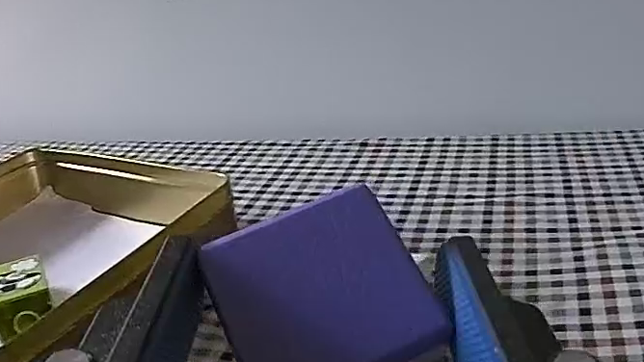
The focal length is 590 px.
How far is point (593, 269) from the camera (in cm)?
28.1
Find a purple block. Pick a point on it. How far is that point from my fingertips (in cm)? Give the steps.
Where the fingertips would meet: at (322, 258), depth ≈ 12.9 cm
Purple block: at (328, 309), depth ≈ 10.1 cm
Forward = object depth - fingertip depth = 10.1 - 12.9 = -2.8 cm
Right of the fingertips ≈ 0.1 cm
Down from the fingertips ≈ 0.2 cm
Total distance = sqrt(forward^2 + right^2 + down^2) = sqrt((-2.8)^2 + 0.1^2 + 0.2^2) = 2.8 cm
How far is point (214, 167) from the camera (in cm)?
48.9
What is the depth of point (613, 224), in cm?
32.3
